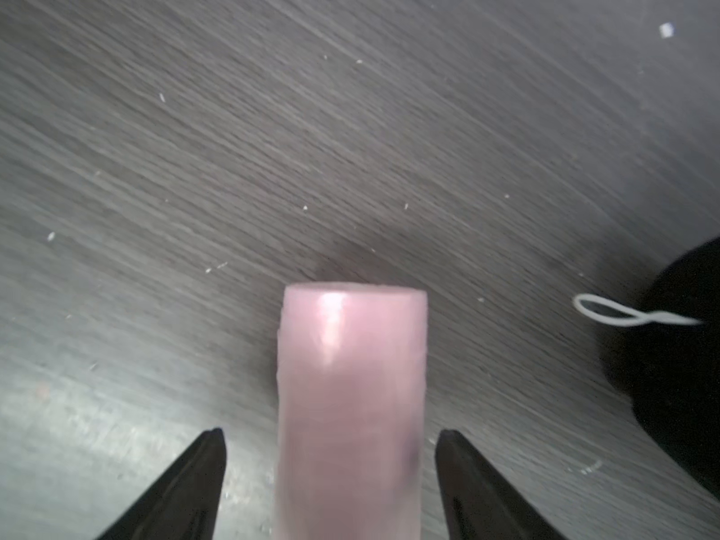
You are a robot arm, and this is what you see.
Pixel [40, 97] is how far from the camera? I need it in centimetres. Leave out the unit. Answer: 9.9
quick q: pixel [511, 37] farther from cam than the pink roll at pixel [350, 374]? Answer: yes
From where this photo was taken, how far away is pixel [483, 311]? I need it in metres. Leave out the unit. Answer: 0.142
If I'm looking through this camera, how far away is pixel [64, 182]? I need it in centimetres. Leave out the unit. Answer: 10.1
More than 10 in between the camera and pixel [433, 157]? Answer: no
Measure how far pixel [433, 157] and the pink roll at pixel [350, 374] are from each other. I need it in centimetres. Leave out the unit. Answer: 9.7
